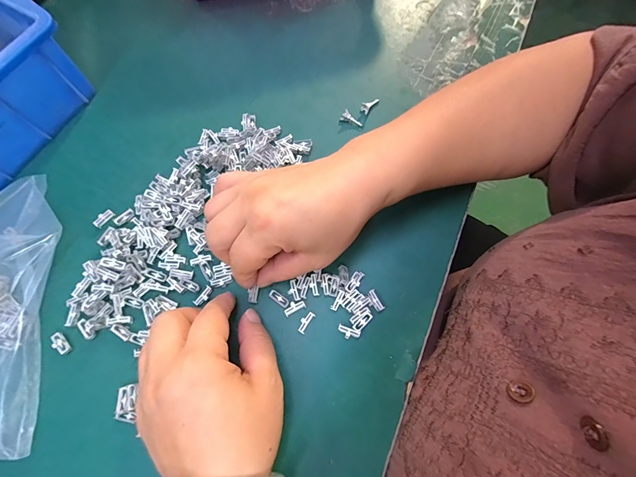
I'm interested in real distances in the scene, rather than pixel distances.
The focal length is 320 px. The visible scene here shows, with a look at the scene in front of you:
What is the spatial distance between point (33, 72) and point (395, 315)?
1.118ft

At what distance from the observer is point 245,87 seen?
12.22 inches

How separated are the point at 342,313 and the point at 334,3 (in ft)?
1.060

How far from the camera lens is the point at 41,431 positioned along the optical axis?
21.6 cm

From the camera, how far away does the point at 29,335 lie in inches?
9.26

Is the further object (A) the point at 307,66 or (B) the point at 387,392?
(A) the point at 307,66

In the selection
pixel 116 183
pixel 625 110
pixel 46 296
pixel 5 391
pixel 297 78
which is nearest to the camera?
pixel 625 110

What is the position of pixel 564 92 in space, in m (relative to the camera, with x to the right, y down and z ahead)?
(0.167, -0.099, 0.218)

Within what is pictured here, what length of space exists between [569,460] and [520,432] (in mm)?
21

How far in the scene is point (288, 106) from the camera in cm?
30.4

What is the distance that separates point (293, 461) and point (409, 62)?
352mm

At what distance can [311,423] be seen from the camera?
21.7cm

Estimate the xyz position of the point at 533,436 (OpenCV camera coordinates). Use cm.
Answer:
(10.5, 9.7, 15.7)

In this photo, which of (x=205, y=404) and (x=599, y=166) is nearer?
(x=205, y=404)

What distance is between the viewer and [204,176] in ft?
0.897

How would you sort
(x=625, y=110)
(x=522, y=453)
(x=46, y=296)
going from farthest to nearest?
1. (x=46, y=296)
2. (x=625, y=110)
3. (x=522, y=453)

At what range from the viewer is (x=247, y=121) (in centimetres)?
29.0

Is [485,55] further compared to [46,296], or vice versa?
[485,55]

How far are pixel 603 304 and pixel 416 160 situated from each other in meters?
0.127

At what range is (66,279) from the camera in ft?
0.829

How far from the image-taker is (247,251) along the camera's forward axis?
195 millimetres

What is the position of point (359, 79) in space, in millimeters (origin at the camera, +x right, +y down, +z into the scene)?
(40, -155, 312)

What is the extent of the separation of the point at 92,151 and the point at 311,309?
24.2 cm
